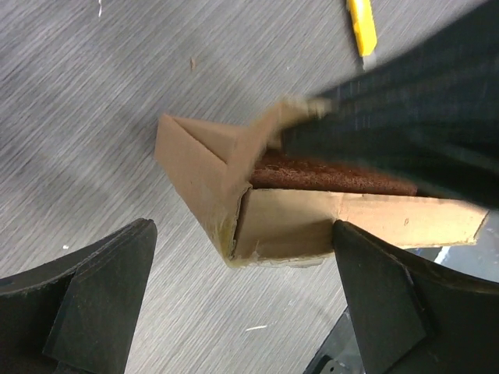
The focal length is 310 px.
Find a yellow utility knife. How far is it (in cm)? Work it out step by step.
Pixel: (362, 30)
Opposite edges: (354, 35), (375, 30)
Size in the image = √((375 - 354)² + (35 - 30)²) = 22 px
True size ≈ 2.1 cm
Distance from the camera = focal length · true size / size in the image = 310 · 2.1 / 22 = 29.6 cm
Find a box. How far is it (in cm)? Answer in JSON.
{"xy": [266, 225], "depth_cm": 11.7}
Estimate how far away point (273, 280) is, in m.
0.295
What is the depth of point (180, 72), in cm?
21.7
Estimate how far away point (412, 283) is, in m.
0.079
